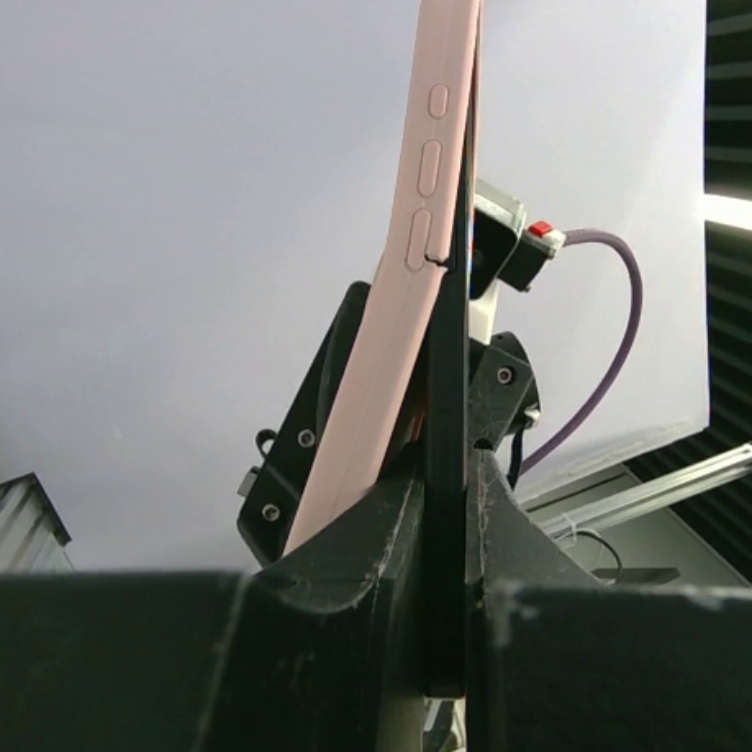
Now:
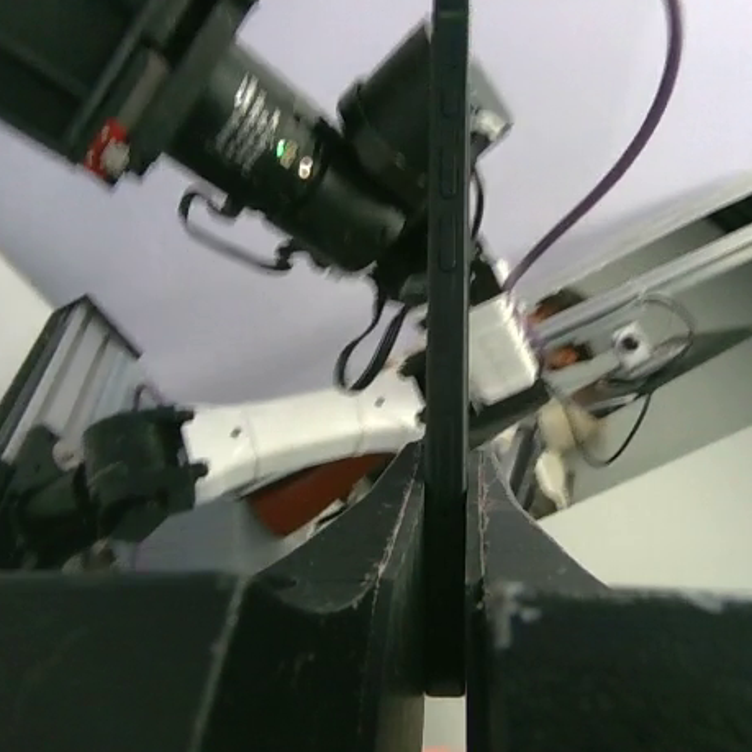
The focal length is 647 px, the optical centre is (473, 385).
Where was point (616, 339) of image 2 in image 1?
hidden
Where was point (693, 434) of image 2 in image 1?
hidden
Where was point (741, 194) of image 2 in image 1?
[659, 445]
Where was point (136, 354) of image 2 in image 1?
[65, 539]
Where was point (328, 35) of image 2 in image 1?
[325, 275]
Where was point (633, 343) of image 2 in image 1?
hidden
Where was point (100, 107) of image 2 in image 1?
moved
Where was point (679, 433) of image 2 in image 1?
hidden
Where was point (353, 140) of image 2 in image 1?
moved
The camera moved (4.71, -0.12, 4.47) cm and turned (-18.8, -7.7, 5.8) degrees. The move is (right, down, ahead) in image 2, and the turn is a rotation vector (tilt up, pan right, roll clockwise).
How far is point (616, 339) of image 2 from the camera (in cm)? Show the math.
In image 1: hidden, so can't triangulate
Depth by eye ≈ 85.5 cm
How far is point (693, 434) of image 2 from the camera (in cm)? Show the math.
In image 1: hidden, so can't triangulate
Depth by eye ≈ 290.9 cm
